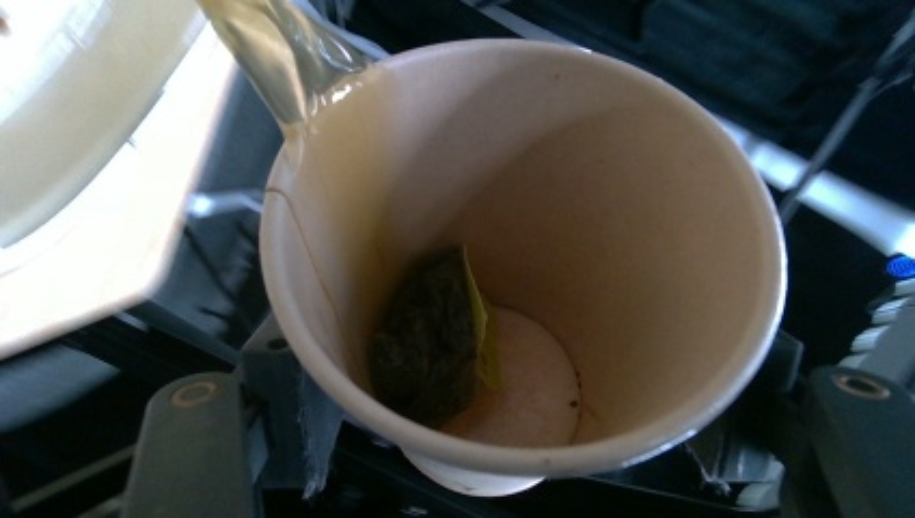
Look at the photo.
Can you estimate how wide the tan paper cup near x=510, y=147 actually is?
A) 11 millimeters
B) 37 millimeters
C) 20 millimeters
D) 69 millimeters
D)
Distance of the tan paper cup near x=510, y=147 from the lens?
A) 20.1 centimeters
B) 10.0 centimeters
B)
